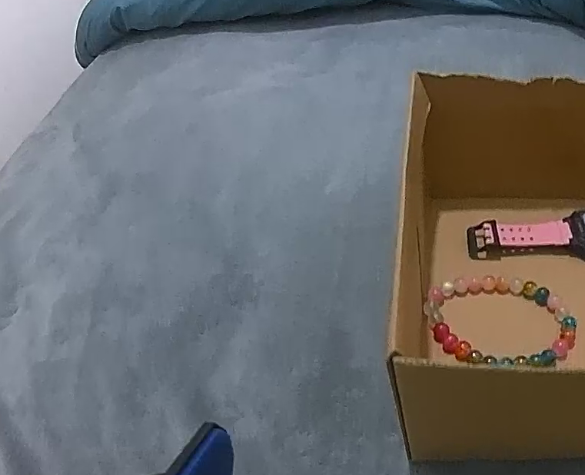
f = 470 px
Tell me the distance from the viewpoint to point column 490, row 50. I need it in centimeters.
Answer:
It's 55 centimeters away.
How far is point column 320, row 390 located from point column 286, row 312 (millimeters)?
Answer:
It comes to 68 millimeters.
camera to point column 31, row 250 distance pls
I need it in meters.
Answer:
About 0.49 meters.
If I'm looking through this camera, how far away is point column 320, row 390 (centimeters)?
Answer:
It's about 28 centimeters away.
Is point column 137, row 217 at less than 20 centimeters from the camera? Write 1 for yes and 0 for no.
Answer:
0
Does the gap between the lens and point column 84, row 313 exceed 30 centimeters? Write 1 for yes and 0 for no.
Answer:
1
